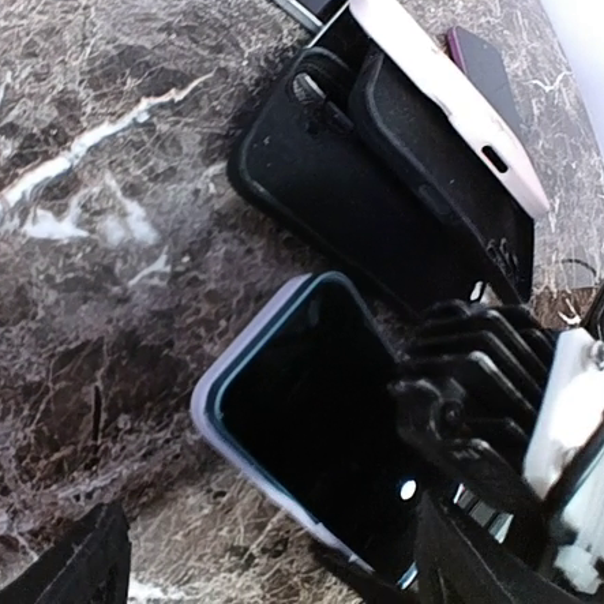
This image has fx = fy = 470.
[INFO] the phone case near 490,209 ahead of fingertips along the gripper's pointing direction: 6.3 in.
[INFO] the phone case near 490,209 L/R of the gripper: Right.
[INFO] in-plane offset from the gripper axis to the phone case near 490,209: 4.6 in to the right; 1.1 in up.
